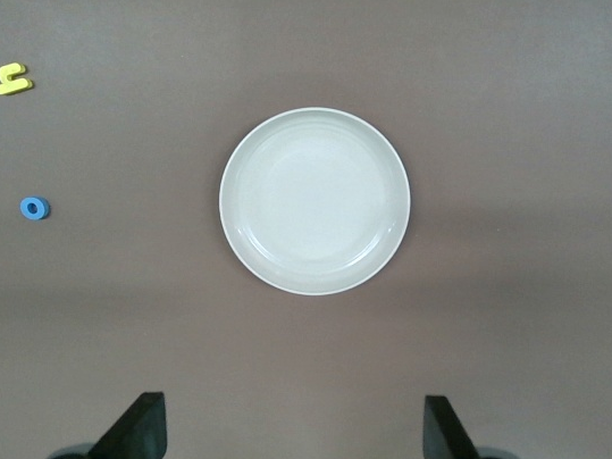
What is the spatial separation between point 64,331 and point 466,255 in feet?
1.56

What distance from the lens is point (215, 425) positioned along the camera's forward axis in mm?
549

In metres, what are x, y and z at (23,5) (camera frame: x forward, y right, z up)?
(0.439, -0.270, 0.214)

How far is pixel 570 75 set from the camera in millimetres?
444

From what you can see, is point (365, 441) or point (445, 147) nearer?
point (445, 147)

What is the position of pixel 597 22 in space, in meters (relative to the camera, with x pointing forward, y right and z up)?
(0.432, 0.294, 0.209)

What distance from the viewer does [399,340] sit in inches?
20.33

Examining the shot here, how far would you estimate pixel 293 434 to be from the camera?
55.1 centimetres

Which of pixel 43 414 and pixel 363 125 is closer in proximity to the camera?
pixel 363 125

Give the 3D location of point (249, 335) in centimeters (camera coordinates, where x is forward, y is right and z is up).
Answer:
(51.8, -6.7, -12.6)

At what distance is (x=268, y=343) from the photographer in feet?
1.71

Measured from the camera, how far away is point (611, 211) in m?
0.48

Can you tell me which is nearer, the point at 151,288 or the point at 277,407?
the point at 151,288

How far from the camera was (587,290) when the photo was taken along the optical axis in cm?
49.7

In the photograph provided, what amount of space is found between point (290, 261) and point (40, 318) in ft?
0.98

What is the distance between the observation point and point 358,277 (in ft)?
1.58

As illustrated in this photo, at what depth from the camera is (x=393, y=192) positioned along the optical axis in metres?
0.46

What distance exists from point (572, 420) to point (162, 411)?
58.4 cm

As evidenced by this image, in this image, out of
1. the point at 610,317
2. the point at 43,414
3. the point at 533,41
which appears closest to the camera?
the point at 533,41

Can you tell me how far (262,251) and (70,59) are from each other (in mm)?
270

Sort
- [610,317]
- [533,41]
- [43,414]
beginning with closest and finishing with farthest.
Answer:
[533,41]
[610,317]
[43,414]

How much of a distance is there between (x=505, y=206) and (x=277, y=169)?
254 mm

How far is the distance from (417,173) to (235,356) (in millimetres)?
299
